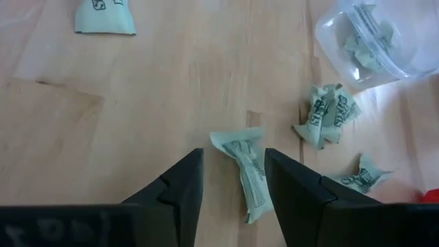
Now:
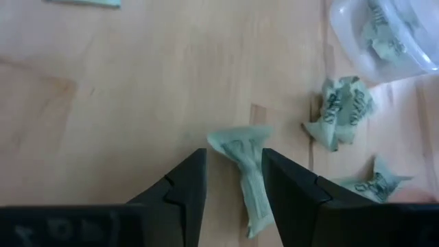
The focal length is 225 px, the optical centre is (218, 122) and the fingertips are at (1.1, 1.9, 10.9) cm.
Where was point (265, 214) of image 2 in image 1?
[262, 203]
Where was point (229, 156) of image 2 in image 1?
[229, 154]
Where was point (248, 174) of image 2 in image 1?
[246, 169]
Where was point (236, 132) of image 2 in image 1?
[234, 134]
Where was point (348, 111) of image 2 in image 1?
[333, 114]
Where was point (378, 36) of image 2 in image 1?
[360, 47]
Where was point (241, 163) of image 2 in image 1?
[239, 160]
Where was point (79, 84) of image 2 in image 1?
[104, 98]
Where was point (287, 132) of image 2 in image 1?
[279, 133]
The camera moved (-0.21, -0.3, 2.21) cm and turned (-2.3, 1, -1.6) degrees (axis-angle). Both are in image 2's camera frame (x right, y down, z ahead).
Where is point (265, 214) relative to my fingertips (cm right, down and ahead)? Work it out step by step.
Same point in image 1: (262, 203)
Lens distortion: small
Without the rotation = (262, 203) rotated by (2.3, -1, 1.6) degrees = (255, 194)
Disparity in y = 194 − 214 = -20 px
Pixels from centre = 194 − 122 = 72 px
Depth = (focal length × move down − pixels from centre × move ahead) / disparity = (225 × (-0.3) − 72 × 2.21) / (-20) = (-67.5 − 159.12) / (-20) = -226.62 / (-20) = 11.3 cm
Right of the camera = (x − centre x) × depth / focal length = (265 − 218) × 11.3 / 225 = 2.4 cm
Down from the camera = (y − centre y) × depth / focal length = (214 − 122) × 11.3 / 225 = 4.6 cm
Offset = (right, down, depth) − fingertips = (2.4, 4.6, 11.3) − (1.1, 1.9, 10.9) = (1.3, 2.7, 0.4) cm
If I closed now, would that point be between the fingertips? no
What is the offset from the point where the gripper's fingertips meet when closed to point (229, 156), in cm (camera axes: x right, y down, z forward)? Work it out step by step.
Same point in image 1: (229, 154)
Lens distortion: small
Without the rotation = (229, 154) rotated by (2.3, -1, 1.6) degrees = (224, 145)
Disparity in y = 145 − 156 = -11 px
Pixels from centre = 145 − 122 = 23 px
Depth = (focal length × move down − pixels from centre × move ahead) / disparity = (225 × (-0.3) − 23 × 2.21) / (-11) = (-67.5 − 50.83) / (-11) = -118.33 / (-11) = 10.8 cm
Right of the camera = (x − centre x) × depth / focal length = (229 − 218) × 10.8 / 225 = 0.5 cm
Down from the camera = (y − centre y) × depth / focal length = (156 − 122) × 10.8 / 225 = 1.6 cm
Offset = (right, down, depth) − fingertips = (0.5, 1.6, 10.8) − (1.1, 1.9, 10.9) = (-0.6, -0.3, -0.1) cm
If I closed now, would that point be between the fingertips? yes
